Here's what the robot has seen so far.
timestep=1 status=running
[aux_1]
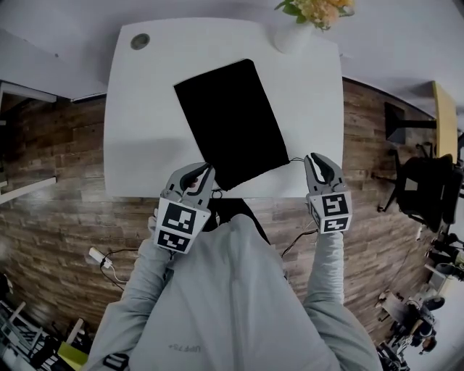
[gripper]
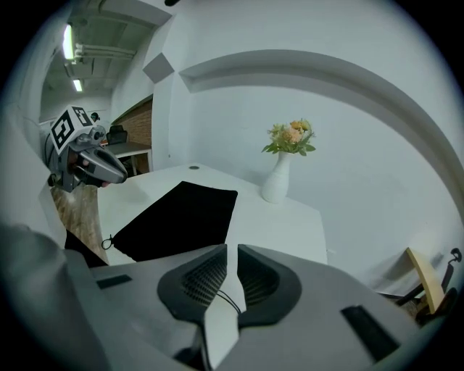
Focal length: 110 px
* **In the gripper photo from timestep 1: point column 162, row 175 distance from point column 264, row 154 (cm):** 59.1
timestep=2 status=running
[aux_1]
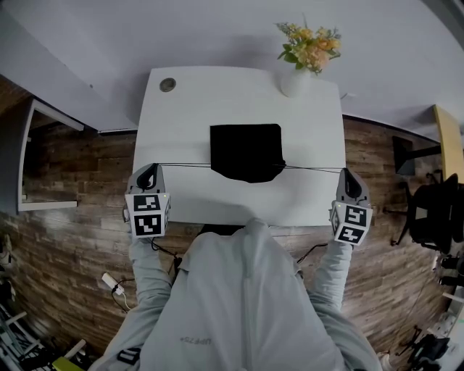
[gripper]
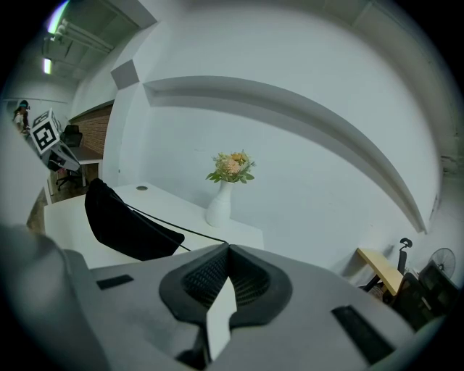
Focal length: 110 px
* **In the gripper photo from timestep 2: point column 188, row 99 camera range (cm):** 62.7
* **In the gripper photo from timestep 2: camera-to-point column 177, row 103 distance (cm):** 64.4
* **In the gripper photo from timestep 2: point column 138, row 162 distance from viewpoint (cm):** 78.9
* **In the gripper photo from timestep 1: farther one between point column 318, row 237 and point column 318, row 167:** point column 318, row 167
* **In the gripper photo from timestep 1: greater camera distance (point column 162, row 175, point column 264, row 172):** point column 264, row 172
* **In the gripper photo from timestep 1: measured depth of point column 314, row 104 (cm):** 41.5
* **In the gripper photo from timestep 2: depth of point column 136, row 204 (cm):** 38.7
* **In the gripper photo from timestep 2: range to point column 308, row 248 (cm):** 70.3
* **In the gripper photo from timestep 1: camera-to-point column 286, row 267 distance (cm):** 5.9
